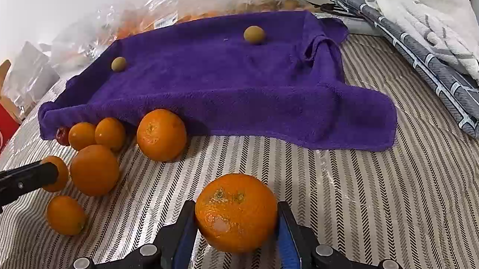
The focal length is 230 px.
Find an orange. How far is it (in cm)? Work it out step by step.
Location: (234, 208)
Opposite edges: (195, 213), (277, 213)
Size in the image = 277 - 195 = 82 px
Actual size ≈ 3.9 cm
Distance from the camera = focal length * actual size / size in the image = 230 * 3.9 / 82 = 10.9 cm
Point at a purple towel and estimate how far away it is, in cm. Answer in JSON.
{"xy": [284, 88], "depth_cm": 14.8}
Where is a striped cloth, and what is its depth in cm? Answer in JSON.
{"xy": [368, 203], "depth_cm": 12.2}
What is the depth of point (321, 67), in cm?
17.2
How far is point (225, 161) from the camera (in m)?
0.165
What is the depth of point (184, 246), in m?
0.085
